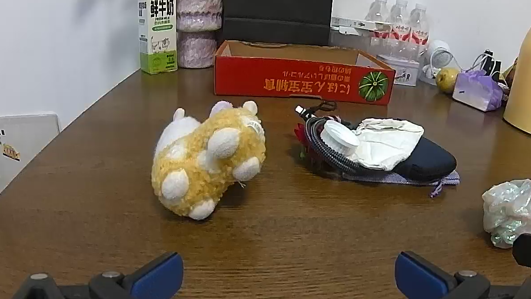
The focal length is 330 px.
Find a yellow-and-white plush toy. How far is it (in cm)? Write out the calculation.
Location: (198, 159)
Endpoints: (208, 118), (208, 216)
Span in pixels = 216 - 118 = 98 px
Physical span ≈ 7.5 cm
Distance from the camera = focal length * physical span / span in pixels = 330 * 7.5 / 98 = 25.3 cm
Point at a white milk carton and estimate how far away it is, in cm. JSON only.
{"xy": [156, 8], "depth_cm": 62.9}
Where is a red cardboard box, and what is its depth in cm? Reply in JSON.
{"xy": [285, 71], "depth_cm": 55.2}
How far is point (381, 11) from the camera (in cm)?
80.6
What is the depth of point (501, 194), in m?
0.251
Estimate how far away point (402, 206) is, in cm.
30.9
